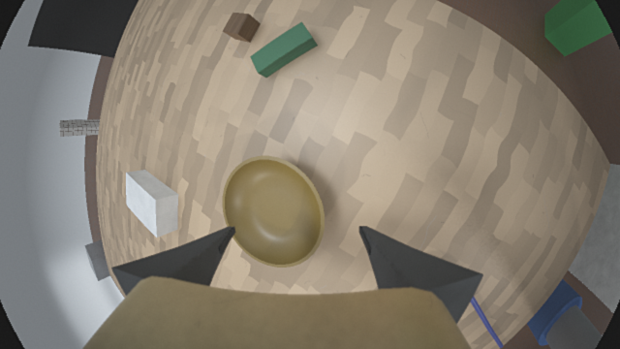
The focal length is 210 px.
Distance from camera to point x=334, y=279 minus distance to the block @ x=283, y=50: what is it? It's 2.9 centimeters farther away.
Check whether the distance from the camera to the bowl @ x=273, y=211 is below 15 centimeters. no
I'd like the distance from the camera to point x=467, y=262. The camera is 13.9 centimeters from point x=467, y=262.
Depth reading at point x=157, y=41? 23.4 centimeters or so.
